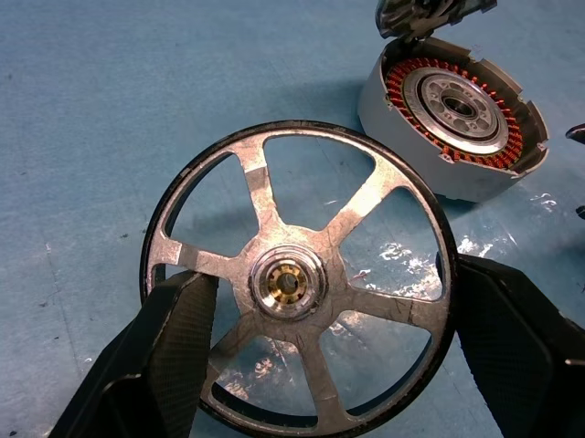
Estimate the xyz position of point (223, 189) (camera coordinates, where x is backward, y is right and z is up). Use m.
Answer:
(-0.154, -0.029, 0.014)

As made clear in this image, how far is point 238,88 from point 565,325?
0.168 m

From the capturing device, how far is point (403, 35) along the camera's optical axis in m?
0.181

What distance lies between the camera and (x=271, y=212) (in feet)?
0.306

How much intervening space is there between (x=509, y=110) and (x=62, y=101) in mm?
221

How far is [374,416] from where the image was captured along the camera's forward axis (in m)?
0.088

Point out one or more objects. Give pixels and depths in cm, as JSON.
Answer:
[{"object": "spoked rotor", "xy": [290, 278], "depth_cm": 9.1}]

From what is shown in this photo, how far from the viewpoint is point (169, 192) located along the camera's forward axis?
0.097 meters

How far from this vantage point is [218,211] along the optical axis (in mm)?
149

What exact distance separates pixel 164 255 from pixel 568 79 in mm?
363

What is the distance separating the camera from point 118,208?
0.138 metres

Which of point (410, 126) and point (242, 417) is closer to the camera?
point (242, 417)

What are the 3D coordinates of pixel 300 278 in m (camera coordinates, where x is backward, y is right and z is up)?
(-0.091, 0.002, -0.014)

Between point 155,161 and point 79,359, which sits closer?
point 79,359

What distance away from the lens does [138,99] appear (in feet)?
0.539

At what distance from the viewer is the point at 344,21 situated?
238 millimetres

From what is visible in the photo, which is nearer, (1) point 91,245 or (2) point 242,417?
(2) point 242,417

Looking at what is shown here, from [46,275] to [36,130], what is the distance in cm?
6.3
